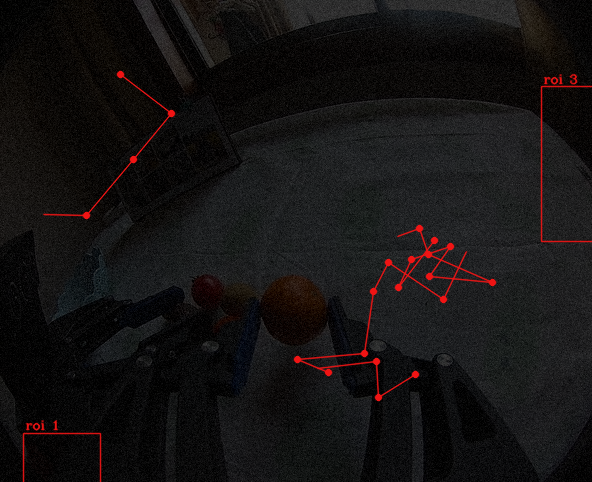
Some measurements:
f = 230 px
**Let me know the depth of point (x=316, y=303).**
11.3 centimetres

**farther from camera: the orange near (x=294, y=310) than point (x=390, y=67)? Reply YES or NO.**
NO

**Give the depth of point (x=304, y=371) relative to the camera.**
12.5 centimetres

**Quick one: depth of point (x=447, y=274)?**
12.8 centimetres

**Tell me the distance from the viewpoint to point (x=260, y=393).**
12.4 centimetres

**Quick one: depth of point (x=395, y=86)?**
46.5 centimetres

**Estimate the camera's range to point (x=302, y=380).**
12.2 centimetres

